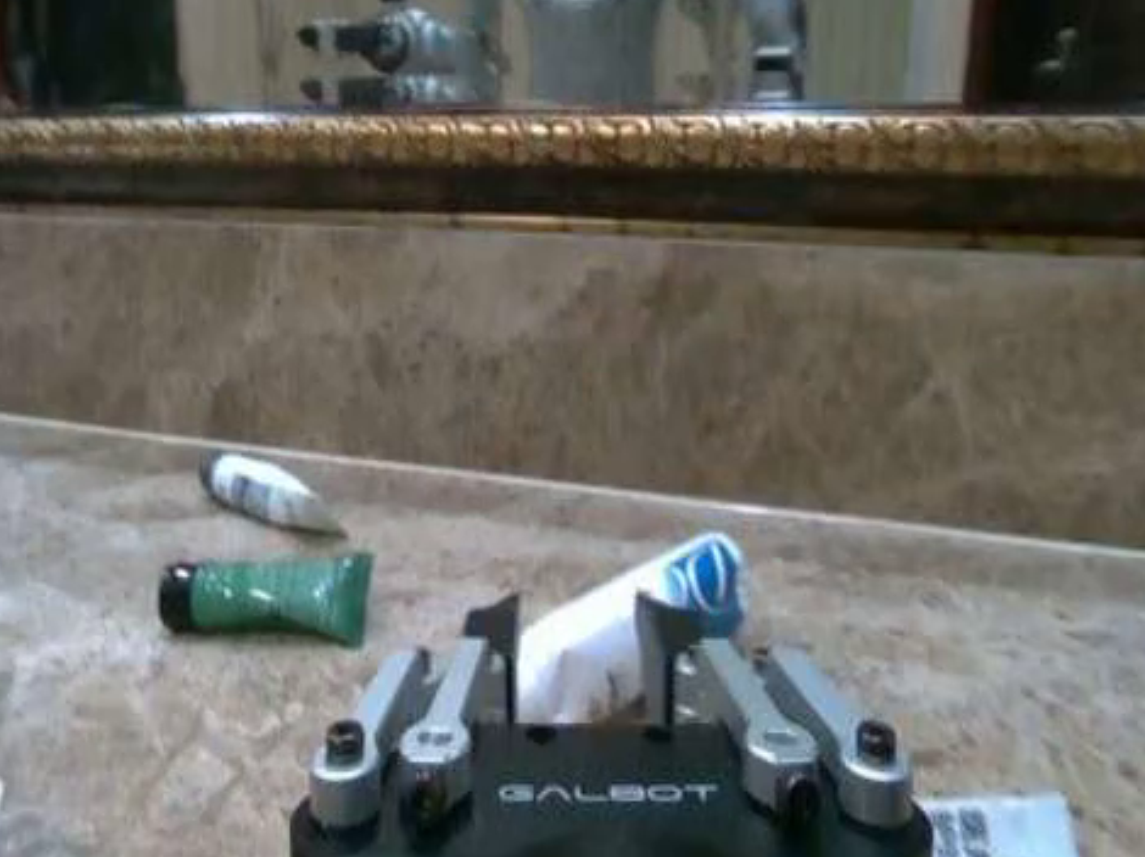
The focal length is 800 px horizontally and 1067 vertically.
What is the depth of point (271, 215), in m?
0.54
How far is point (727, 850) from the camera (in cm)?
11.3
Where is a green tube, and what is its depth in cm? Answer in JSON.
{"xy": [298, 595], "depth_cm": 38.2}
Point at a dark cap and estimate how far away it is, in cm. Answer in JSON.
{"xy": [179, 575], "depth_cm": 38.4}
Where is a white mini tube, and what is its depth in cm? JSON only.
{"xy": [578, 656], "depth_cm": 31.5}
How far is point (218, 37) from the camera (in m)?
2.39
